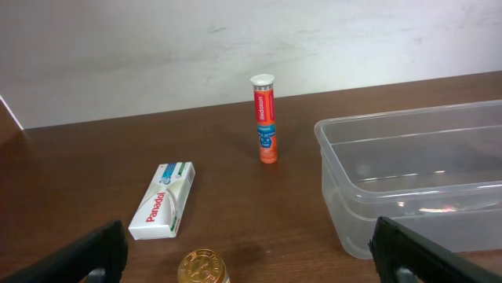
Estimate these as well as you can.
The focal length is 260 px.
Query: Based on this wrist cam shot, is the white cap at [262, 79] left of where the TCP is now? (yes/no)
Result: no
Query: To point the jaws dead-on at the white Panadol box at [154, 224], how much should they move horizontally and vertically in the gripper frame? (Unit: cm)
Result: 11.2 centimeters to the left and 14.1 centimeters down
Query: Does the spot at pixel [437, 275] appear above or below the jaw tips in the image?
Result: below
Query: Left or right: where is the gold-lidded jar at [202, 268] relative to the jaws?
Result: left
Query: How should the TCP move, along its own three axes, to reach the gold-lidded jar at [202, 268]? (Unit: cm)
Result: 4.0 centimeters to the left, 11.4 centimeters down and 7.2 centimeters forward
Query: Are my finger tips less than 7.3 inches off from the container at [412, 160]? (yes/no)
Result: no
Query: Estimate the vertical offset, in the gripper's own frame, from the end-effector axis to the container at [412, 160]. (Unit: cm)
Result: 10.0 centimeters down
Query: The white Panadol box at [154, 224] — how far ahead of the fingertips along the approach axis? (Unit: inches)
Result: around 5.9 inches
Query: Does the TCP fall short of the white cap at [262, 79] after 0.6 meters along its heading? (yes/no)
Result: no
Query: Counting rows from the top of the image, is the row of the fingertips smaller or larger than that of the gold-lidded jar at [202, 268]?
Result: smaller
